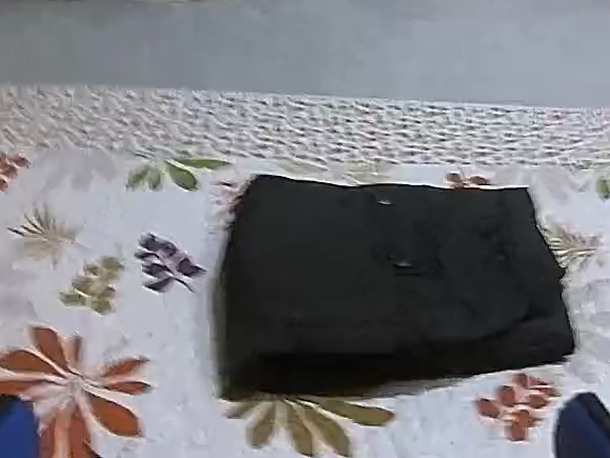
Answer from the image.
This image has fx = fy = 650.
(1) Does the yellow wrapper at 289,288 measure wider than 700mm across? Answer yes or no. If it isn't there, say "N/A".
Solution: N/A
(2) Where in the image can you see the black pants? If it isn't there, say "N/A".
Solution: 387,277
